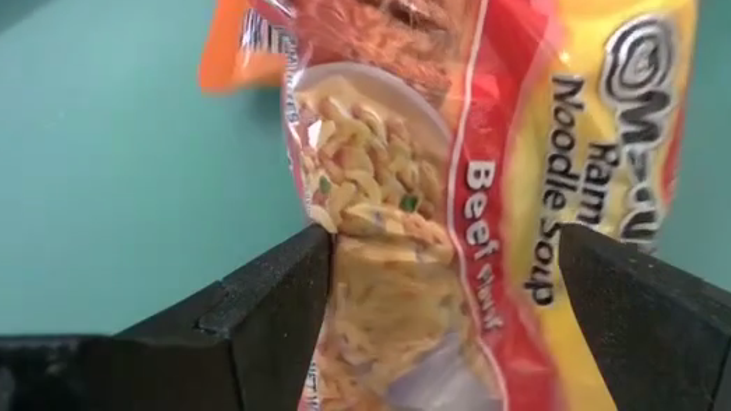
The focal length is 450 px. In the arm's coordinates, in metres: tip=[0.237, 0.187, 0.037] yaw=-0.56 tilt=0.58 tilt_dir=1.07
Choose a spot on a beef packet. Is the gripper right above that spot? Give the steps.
Beef packet: at (473, 160)
Going straight down, the gripper lands at: (447, 244)
Gap right in the image ~ 0.007 m
Gap up in the image ~ 0.021 m
Image right, in the arm's axes = (cos(yaw), sin(yaw)) = (cos(-0.56), sin(-0.56)) = (0.847, -0.531)
Image up, in the arm's axes = (-sin(yaw), cos(yaw)) = (0.531, 0.847)
Move = gap right * image right + gap up * image up = 0.007 * (0.847, -0.531) + 0.021 * (0.531, 0.847) = (0.017, 0.014) m
Target = tip + move = (0.237, 0.187) + (0.017, 0.014) = (0.254, 0.201) m
Distance to move = sqrt(0.017**2 + 0.014**2) = 0.022 m
Lined up (within 0.02 m)? 0.022 >= 0.02, so no
